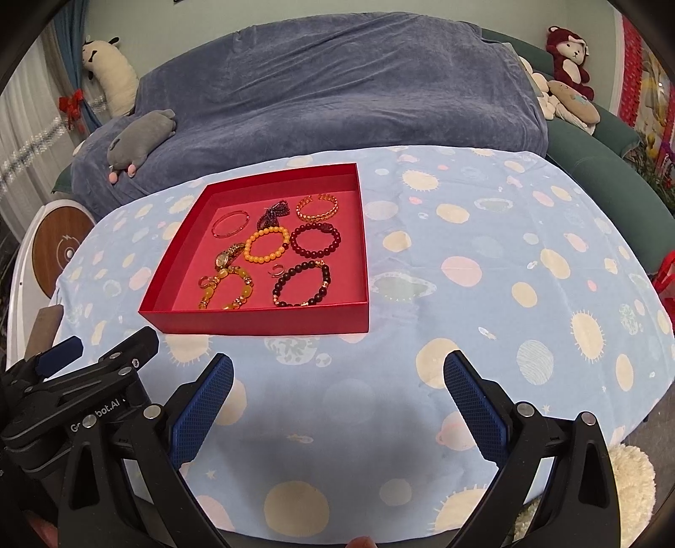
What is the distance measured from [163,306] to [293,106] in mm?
1010

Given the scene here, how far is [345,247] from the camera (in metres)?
0.308

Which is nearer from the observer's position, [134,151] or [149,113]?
[134,151]

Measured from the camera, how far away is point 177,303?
0.932 ft

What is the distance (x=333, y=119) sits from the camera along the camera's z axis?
0.793 m

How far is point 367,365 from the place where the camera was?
0.719 ft

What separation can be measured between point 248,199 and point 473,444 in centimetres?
43.6

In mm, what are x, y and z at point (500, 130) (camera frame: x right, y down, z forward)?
(651, -619, 770)

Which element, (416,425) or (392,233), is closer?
(416,425)

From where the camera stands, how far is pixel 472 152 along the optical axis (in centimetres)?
45.5

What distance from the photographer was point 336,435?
18.4cm

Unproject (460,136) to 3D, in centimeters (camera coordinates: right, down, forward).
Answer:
(46.1, -56.0, 79.9)

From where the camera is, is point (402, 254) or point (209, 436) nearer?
point (209, 436)

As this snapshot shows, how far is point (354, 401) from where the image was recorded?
0.659 ft

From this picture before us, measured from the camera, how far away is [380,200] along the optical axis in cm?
36.3

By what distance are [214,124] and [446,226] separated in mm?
1199

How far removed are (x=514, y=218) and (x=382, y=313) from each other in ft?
0.858

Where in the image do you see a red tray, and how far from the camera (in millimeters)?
[261,324], 228 millimeters
